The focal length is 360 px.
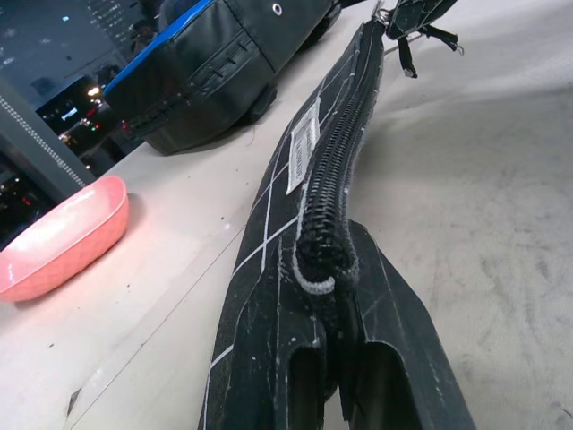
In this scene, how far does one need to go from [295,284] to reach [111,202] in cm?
39.9

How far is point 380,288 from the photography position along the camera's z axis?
66 mm

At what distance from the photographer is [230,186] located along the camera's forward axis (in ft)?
1.05

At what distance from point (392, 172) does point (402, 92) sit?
110 millimetres

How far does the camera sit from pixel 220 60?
14.68 inches

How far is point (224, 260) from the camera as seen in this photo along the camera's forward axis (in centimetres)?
23.8

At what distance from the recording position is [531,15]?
11.25 inches

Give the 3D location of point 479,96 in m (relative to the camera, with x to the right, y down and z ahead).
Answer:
(0.133, -0.082, 0.238)

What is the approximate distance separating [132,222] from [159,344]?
198 millimetres

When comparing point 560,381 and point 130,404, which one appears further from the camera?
point 130,404

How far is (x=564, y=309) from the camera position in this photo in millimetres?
117

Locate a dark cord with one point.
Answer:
[406, 55]

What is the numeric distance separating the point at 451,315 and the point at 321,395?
9.0cm

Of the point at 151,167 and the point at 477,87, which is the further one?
the point at 151,167

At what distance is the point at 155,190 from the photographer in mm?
414

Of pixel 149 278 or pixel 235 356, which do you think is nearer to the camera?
pixel 235 356

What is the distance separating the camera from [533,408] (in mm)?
101

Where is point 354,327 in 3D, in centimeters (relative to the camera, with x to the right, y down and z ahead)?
(1.2, 1.9, 6.1)
